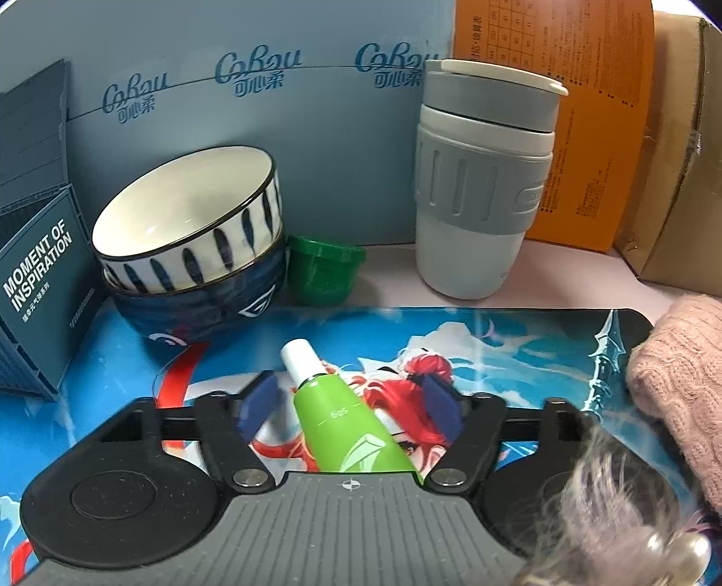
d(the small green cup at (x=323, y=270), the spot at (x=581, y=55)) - 26.8 centimeters
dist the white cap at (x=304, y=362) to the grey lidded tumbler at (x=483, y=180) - 12.4 centimeters
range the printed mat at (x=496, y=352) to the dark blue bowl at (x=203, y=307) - 15.6 centimeters
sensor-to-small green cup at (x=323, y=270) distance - 18.4 centimeters
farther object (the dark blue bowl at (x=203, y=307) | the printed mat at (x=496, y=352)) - the printed mat
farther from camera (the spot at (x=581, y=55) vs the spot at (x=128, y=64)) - the spot at (x=581, y=55)
